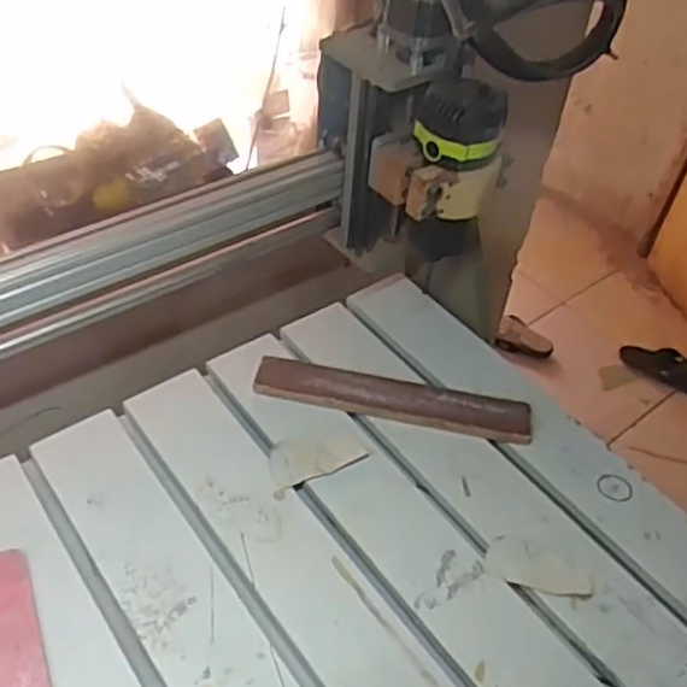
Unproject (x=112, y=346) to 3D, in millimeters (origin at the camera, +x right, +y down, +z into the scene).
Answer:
(-302, 4, 963)

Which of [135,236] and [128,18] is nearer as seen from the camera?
[135,236]

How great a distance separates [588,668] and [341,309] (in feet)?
1.588

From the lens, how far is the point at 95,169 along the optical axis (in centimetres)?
102.0

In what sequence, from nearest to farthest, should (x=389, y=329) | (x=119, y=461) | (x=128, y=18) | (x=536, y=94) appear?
(x=119, y=461) → (x=389, y=329) → (x=536, y=94) → (x=128, y=18)

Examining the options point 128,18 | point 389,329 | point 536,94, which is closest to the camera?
point 389,329

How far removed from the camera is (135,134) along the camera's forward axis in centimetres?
102.2

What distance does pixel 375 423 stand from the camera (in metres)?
0.792

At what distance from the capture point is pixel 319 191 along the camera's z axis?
0.788 metres

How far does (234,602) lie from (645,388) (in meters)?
1.511

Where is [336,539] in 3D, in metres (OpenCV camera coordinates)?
(-0.006, 0.186, 0.699)

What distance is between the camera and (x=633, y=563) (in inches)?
27.61

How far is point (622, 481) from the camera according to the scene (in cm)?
76.3

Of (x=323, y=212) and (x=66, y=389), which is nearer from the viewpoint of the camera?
(x=323, y=212)

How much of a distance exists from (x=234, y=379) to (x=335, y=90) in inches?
12.79

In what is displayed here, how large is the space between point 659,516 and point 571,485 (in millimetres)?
88

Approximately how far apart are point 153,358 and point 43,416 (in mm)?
158

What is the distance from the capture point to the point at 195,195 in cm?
70.7

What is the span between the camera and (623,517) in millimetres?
735

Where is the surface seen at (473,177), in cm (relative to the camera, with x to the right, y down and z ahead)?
(12.0, -15.3, 67.8)

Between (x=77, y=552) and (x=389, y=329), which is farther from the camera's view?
(x=389, y=329)

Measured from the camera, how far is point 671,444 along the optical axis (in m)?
1.791

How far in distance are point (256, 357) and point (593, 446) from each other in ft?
1.256
